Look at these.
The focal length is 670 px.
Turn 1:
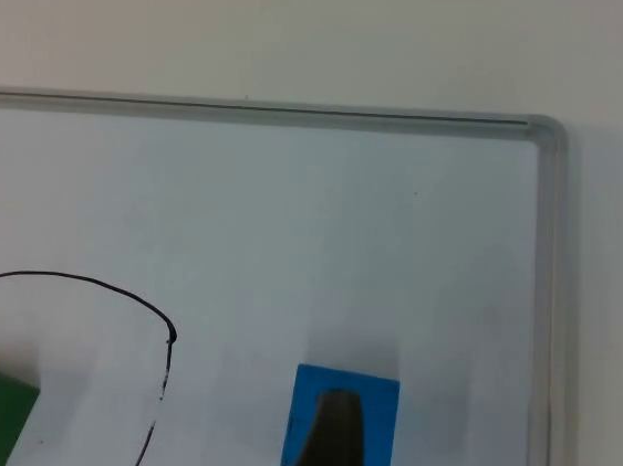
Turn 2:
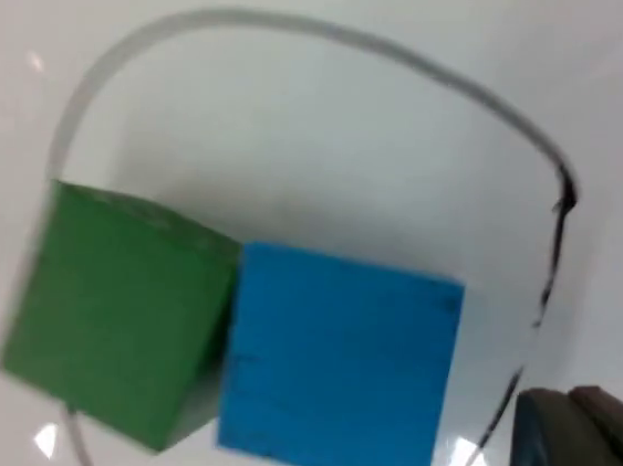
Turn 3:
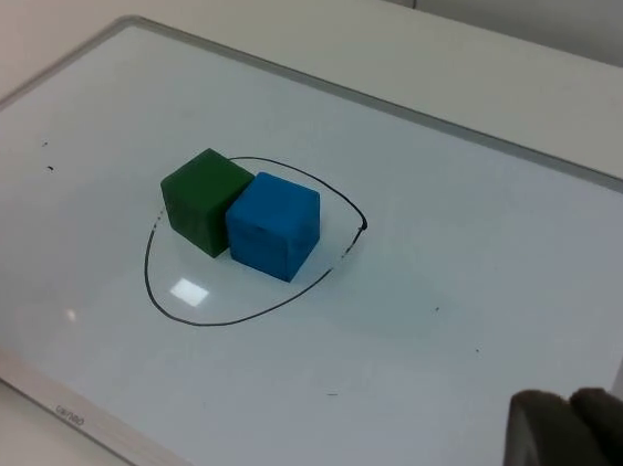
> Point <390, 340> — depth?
45.3 centimeters
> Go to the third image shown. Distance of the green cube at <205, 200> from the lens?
47.2 centimeters
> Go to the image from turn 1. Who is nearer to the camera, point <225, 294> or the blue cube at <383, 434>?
the blue cube at <383, 434>
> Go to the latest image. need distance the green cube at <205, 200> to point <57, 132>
20.4 centimeters
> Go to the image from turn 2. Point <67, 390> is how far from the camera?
16.3 centimeters
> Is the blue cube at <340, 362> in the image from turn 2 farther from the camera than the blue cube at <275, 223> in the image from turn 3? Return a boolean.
false
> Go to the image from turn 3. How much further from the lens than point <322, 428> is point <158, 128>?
19.9 centimeters
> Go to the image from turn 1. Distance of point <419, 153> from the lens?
42.2 centimeters
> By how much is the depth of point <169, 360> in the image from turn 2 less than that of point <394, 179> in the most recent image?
40.7 centimeters
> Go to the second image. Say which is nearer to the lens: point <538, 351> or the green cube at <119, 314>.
the green cube at <119, 314>
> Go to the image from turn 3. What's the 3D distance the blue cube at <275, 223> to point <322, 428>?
13.9 centimeters
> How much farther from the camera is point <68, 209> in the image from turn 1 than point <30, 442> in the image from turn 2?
21.5 centimeters
